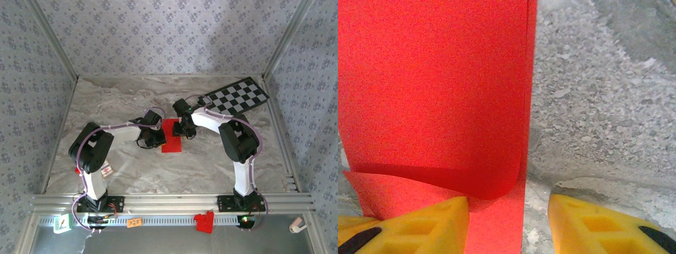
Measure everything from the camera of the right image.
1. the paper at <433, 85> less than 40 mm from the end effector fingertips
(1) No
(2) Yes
1
